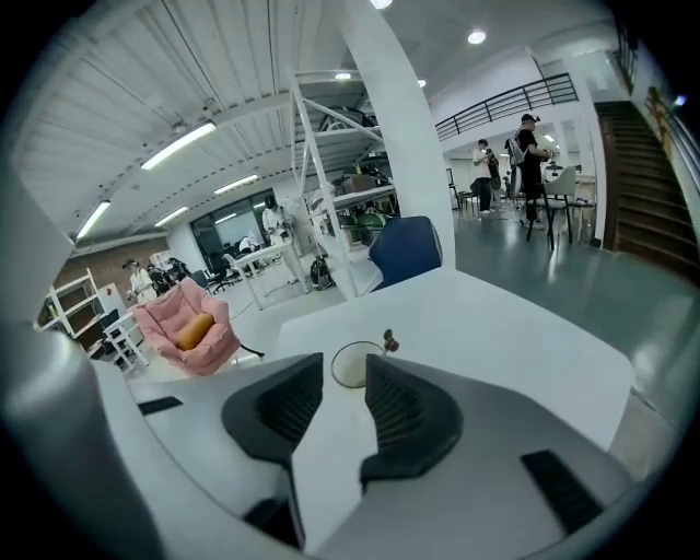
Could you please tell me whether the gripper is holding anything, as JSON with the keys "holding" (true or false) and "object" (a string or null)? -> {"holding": false, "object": null}
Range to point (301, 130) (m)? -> ~1.301 meters
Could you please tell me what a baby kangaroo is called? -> A joey
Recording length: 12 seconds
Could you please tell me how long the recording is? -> The recording is 12 seconds long.
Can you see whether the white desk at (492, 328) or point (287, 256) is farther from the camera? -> Point (287, 256)
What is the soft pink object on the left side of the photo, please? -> A padded chair
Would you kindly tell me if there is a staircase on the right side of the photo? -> Yes, there is.
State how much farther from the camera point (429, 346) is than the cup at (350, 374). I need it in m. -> ~0.109 meters
